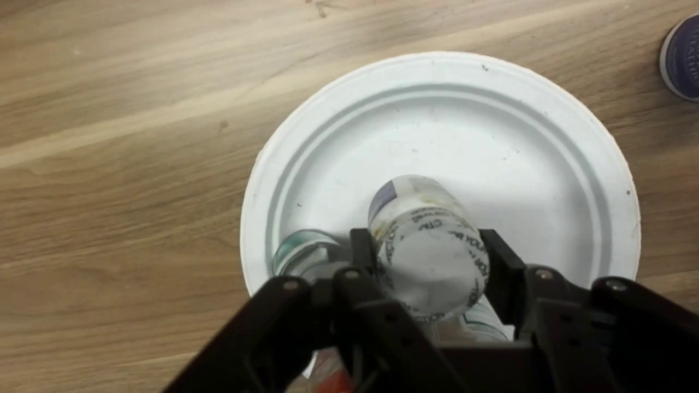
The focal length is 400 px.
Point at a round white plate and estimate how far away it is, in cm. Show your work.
Location: (474, 145)
Endpoints: (251, 174), (628, 167)
Size in the image = √((628 − 251)² + (174 − 167)²) = 377 px
True size ≈ 19.8 cm
Distance from the camera = focal length × true size ÷ size in the image = 400 × 19.8 ÷ 377 = 21.0 cm
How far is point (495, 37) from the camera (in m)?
0.218
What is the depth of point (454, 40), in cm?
22.1
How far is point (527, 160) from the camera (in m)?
0.224
